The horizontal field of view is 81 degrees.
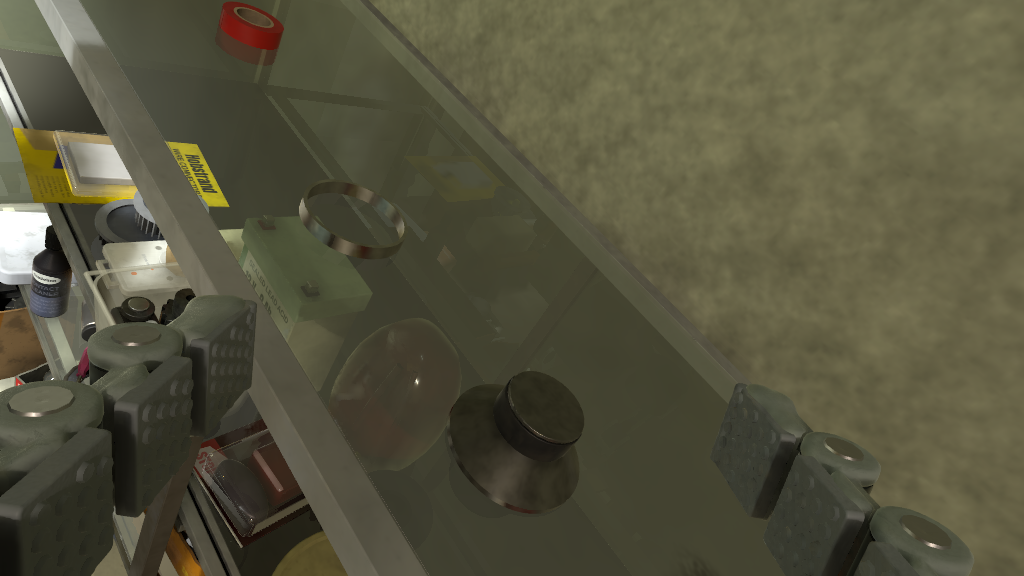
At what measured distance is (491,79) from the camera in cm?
88.2

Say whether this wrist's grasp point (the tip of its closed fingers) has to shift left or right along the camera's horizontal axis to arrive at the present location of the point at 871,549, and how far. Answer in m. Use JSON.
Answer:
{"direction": "right", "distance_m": 0.063}

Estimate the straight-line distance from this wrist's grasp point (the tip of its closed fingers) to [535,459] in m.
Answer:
0.228

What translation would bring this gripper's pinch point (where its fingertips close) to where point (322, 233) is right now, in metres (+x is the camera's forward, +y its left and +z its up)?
(0.302, 0.138, 0.064)

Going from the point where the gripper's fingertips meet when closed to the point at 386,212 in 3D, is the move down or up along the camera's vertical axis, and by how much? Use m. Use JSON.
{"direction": "up", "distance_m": 0.089}

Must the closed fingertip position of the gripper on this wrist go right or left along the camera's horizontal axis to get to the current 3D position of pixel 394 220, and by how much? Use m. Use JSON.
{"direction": "left", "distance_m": 0.098}

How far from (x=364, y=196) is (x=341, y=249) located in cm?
8.3

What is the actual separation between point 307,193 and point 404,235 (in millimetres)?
81

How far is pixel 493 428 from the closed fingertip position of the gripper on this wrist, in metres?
0.229

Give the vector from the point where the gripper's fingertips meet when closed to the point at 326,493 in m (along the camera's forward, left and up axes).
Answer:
(0.163, 0.093, -0.083)

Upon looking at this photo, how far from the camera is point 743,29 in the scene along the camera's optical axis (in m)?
0.643

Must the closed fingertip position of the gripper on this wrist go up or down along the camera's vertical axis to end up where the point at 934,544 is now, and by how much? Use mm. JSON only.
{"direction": "down", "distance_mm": 19}

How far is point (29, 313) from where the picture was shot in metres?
0.915

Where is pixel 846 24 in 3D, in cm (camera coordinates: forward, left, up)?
(58.1, -32.4, 25.5)

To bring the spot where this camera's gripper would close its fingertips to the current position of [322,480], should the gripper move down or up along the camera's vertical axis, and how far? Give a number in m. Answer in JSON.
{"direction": "down", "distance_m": 0.077}

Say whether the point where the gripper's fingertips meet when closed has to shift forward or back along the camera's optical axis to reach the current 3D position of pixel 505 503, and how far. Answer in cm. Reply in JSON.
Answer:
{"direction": "forward", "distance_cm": 20.6}

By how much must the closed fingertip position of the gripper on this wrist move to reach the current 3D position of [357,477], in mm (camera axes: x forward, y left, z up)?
(175, 80, -79)

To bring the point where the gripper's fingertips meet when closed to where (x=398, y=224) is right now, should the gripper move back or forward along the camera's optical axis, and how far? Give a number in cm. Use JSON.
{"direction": "forward", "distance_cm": 36.5}

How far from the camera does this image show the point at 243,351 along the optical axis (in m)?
0.134
